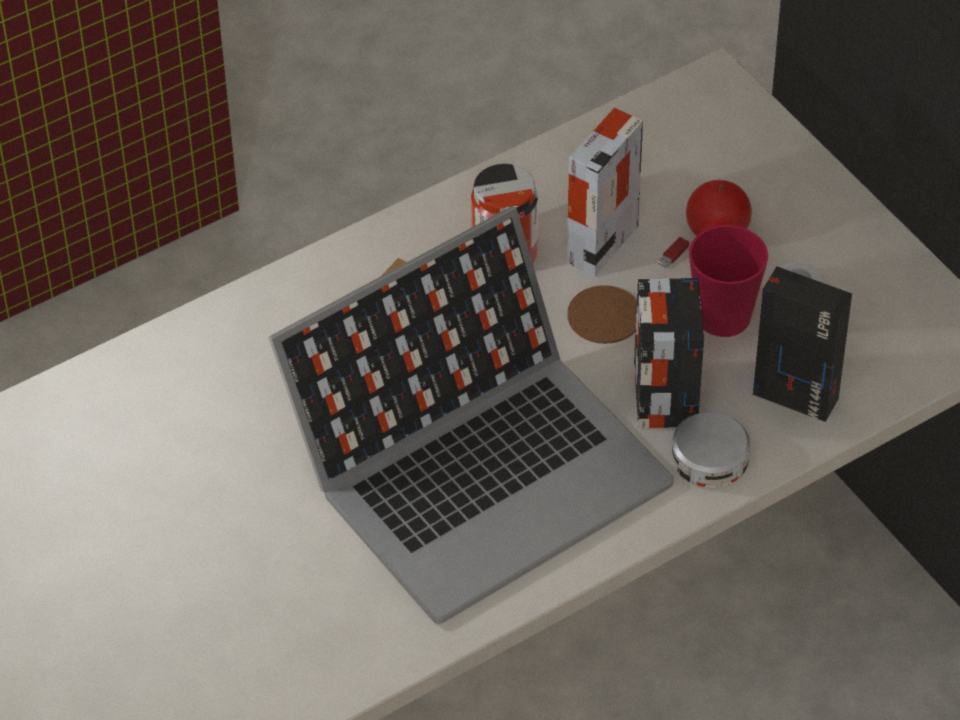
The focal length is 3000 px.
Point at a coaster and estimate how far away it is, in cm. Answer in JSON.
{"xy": [603, 314], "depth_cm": 343.4}
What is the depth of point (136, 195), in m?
4.36
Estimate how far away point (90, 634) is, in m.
3.16
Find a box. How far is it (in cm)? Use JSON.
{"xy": [604, 191], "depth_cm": 338.4}
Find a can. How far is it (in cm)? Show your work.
Pixel: (710, 450)
Endpoints: (672, 450), (749, 450)
Size in pixels = 749 - 672 = 77 px
Actual size ≈ 8.4 cm
Distance = focal length * actual size / size in pixels = 3000 * 8.4 / 77 = 327.3 cm
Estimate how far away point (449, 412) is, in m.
3.32
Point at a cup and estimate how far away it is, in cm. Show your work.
Pixel: (727, 276)
Endpoints: (728, 225), (728, 336)
Size in pixels = 336 - 225 = 111 px
Actual size ≈ 12.7 cm
Distance = focal length * actual size / size in pixels = 3000 * 12.7 / 111 = 343.2 cm
